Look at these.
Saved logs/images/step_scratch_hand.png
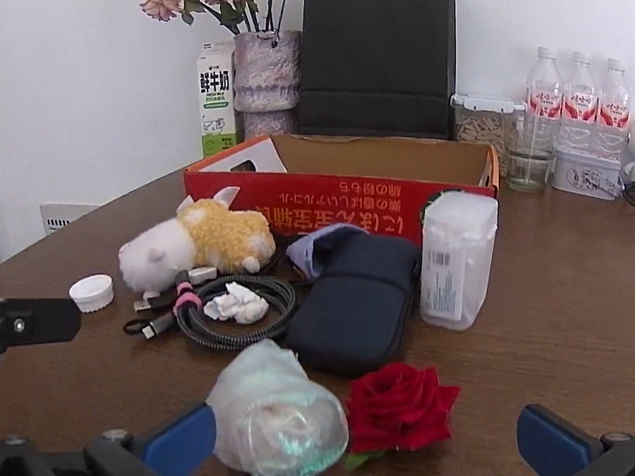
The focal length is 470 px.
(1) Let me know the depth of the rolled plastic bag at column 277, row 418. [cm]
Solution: 18.4 cm
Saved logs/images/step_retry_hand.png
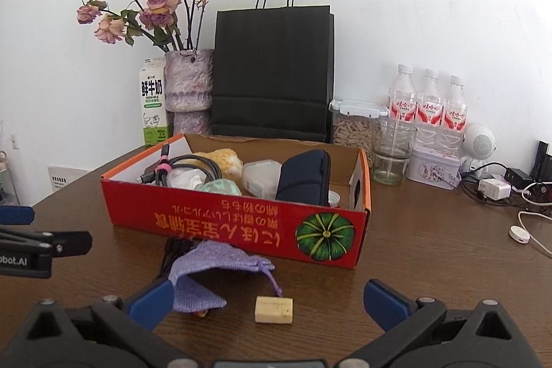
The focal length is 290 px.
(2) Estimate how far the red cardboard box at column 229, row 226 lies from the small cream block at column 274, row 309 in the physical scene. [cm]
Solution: 10.9 cm
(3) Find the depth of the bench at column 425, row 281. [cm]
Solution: 27.8 cm
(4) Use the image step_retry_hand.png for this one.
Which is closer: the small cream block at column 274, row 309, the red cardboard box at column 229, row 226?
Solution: The small cream block
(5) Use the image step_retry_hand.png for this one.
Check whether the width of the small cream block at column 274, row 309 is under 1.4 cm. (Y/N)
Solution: N
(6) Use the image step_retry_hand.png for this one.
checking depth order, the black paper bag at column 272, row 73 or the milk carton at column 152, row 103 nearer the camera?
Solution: The black paper bag
